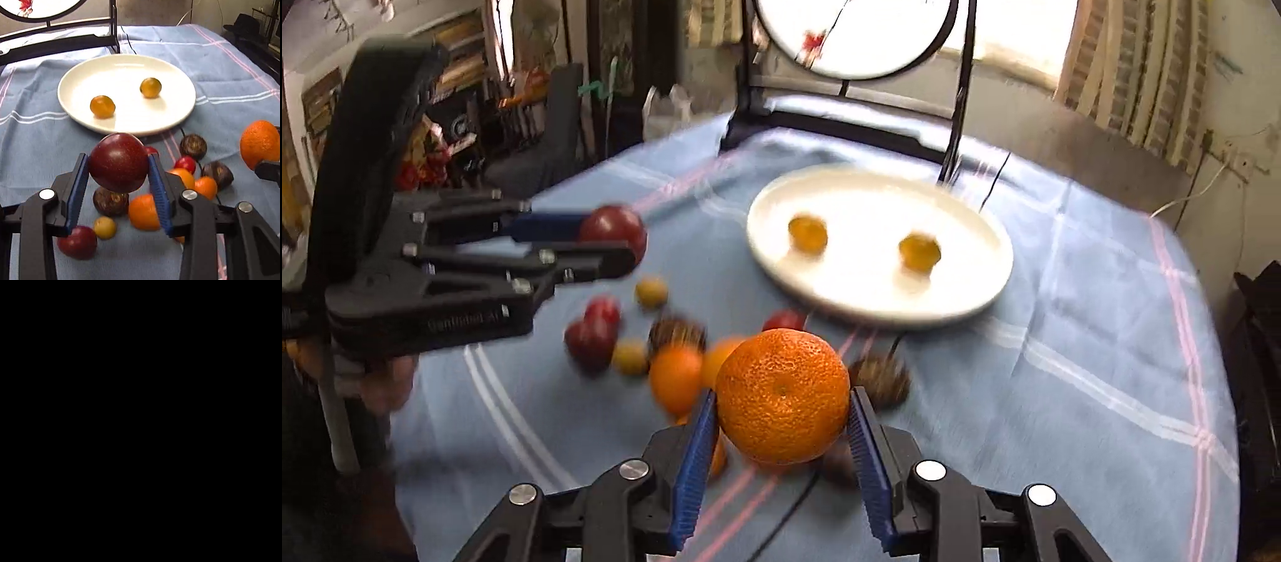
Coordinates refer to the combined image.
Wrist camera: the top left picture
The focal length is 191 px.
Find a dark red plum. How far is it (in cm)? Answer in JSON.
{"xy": [119, 163], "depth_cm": 10.6}
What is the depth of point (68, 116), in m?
0.329
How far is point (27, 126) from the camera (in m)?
0.309
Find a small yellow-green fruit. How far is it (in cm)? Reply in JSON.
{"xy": [105, 227], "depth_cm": 17.3}
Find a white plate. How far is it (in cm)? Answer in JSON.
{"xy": [176, 81], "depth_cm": 38.4}
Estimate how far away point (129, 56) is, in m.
0.443
